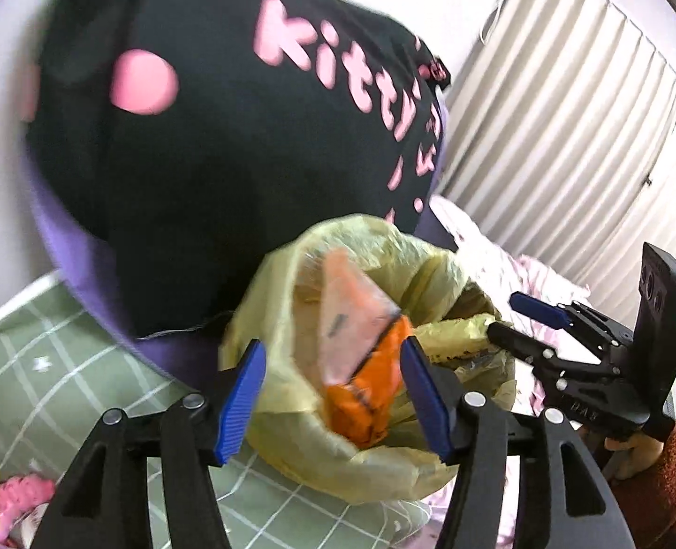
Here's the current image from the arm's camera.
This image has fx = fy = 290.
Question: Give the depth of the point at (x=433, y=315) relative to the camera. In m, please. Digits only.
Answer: 0.268

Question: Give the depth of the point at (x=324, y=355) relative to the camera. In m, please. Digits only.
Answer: 0.155

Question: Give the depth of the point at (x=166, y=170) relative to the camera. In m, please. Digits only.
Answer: 0.127

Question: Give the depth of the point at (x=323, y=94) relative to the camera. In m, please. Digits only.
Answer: 0.198

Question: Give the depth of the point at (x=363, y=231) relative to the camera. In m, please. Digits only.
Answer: 0.246

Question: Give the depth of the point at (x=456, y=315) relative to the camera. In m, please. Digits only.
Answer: 0.265

